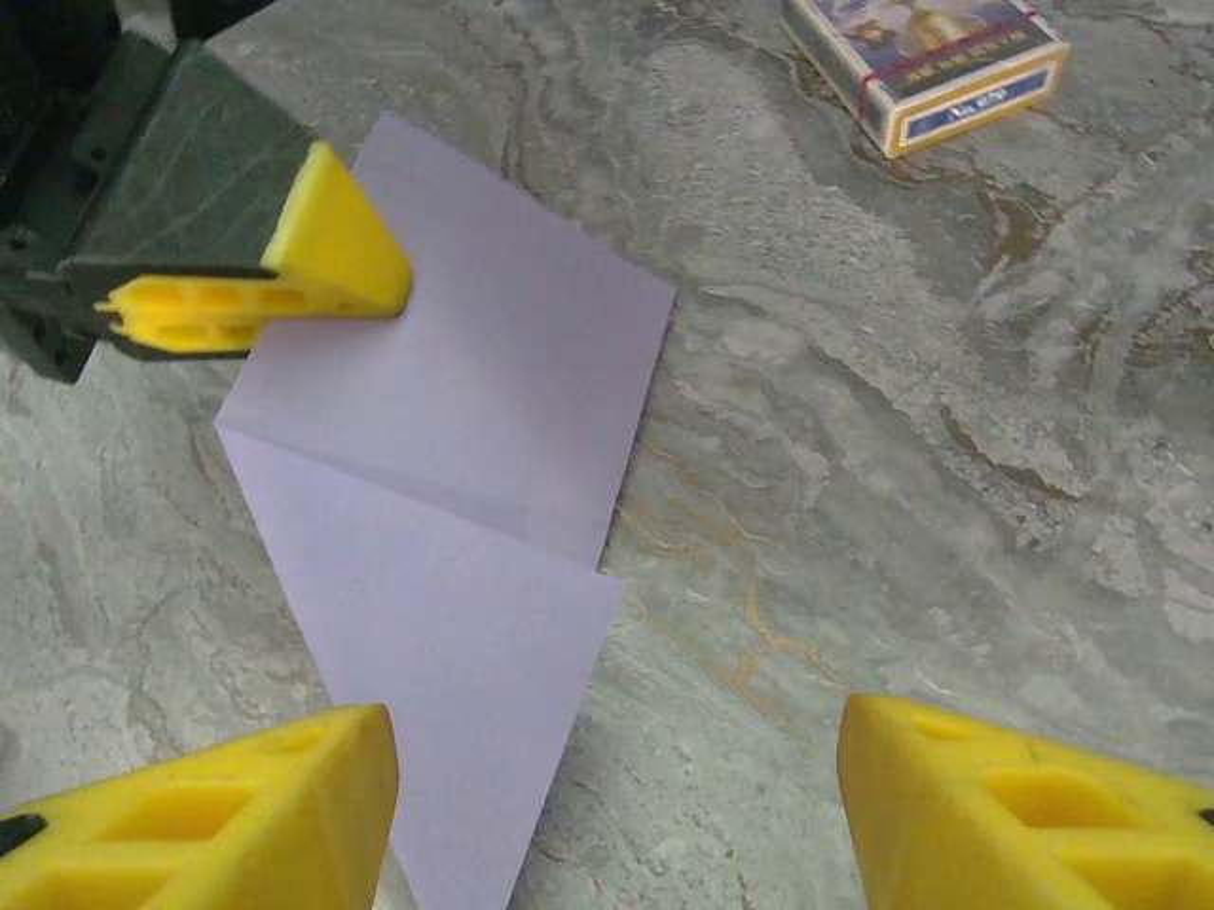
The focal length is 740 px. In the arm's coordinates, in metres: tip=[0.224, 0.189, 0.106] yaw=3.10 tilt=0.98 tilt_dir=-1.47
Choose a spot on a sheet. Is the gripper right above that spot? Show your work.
Sheet: at (475, 380)
Where the gripper would land: (700, 800)
Offset right in the picture: about -0.045 m
Offset up in the picture: about 0.096 m
Picture right, in the arm's axes = (cos(yaw), sin(yaw)) = (cos(3.10), sin(3.10)) = (-0.999, 0.042)
Picture up, in the arm's axes = (-sin(yaw), cos(yaw)) = (-0.042, -0.999)
Move = offset right * picture right + offset up * picture up = -0.045 * (-0.999, 0.042) + 0.096 * (-0.042, -0.999) = (0.041, -0.098) m
Goal = tip + move = (0.224, 0.189) + (0.041, -0.098) = (0.265, 0.091) m
Distance to move = sqrt(0.041^2 + (-0.098)^2) = 0.106 m
Lined up (within 0.02 m)? 0.106 >= 0.02, so no
